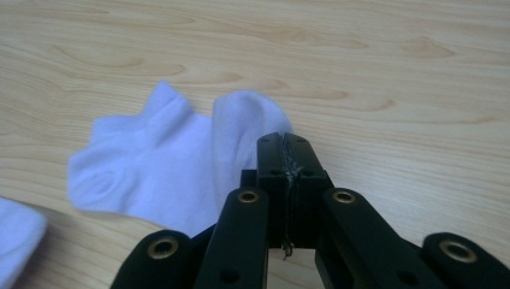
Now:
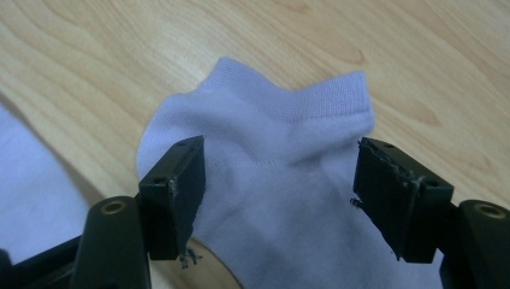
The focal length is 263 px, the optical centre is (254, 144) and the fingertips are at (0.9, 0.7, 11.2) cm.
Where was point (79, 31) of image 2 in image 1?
[11, 136]
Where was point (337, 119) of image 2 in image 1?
[162, 110]
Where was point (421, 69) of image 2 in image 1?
[222, 55]
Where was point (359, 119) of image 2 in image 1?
[175, 103]
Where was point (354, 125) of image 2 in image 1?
[174, 107]
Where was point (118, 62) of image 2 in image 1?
[39, 140]
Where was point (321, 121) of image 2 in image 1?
[155, 115]
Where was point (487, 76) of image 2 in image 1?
[266, 38]
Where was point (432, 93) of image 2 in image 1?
[232, 64]
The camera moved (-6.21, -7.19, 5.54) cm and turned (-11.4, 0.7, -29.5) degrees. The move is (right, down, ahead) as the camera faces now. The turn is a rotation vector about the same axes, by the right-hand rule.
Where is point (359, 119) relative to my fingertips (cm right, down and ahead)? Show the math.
In image 1: (175, 103)
Lens distortion: small
Without the rotation = (175, 103) rotated by (11.4, -0.7, 29.5) degrees = (213, 11)
Disparity in x = 213 - 359 = -146 px
Pixels from centre = 213 - 254 = -41 px
Depth = (focal length · move right - pixels from centre · move ahead) / disparity = (263 · (-6.21) - (-41) · 5.54) / (-146) = (-1633.23 - (-227.14)) / (-146) = -1406.09 / (-146) = 9.6 cm
Right of the camera = (x - centre x) · depth / focal length = (359 - 254) · 9.6 / 263 = 3.8 cm
Down from the camera = (y - centre y) · depth / focal length = (119 - 144) · 9.6 / 263 = -0.9 cm
From the fingertips = (right, down, depth) - fingertips = (3.8, -0.9, 9.6) - (0.9, 0.7, 11.2) = (2.9, -1.6, -1.6) cm
Between the fingers? no
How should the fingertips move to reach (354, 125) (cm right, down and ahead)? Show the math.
In image 1: (174, 107)
Lens distortion: small
Without the rotation = (174, 107) rotated by (11.4, -0.7, 29.5) degrees = (210, 15)
Disparity in x = 210 - 354 = -144 px
Pixels from centre = 210 - 254 = -44 px
Depth = (focal length · move right - pixels from centre · move ahead) / disparity = (263 · (-6.21) - (-44) · 5.54) / (-144) = (-1633.23 - (-243.76)) / (-144) = -1389.47 / (-144) = 9.6 cm
Right of the camera = (x - centre x) · depth / focal length = (354 - 254) · 9.6 / 263 = 3.7 cm
Down from the camera = (y - centre y) · depth / focal length = (125 - 144) · 9.6 / 263 = -0.7 cm
From the fingertips = (right, down, depth) - fingertips = (3.7, -0.7, 9.6) - (0.9, 0.7, 11.2) = (2.8, -1.4, -1.6) cm
Between the fingers? maybe
